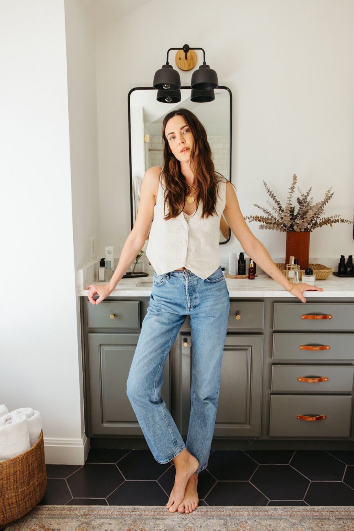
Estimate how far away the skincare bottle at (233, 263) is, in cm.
250.3
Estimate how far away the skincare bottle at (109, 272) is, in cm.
240.2
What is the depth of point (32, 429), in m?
1.806
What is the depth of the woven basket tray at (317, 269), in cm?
237.1
